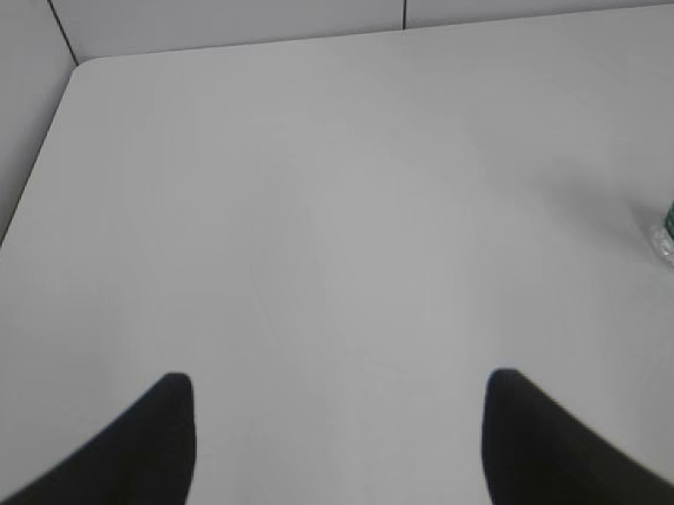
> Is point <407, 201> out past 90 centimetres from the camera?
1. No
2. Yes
1
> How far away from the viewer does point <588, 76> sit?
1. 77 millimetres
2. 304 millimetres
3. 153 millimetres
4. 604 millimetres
4
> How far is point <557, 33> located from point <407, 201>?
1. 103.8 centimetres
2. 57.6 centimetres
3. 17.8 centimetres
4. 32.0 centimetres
4
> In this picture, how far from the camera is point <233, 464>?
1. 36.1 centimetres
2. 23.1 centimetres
1
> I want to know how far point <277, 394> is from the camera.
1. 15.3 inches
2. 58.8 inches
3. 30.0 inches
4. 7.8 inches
1
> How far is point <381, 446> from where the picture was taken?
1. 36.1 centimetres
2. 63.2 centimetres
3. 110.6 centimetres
1
